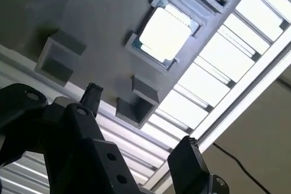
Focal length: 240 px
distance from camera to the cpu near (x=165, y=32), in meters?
It's roughly 0.24 meters from the lens.
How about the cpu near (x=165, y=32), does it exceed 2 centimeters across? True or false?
True
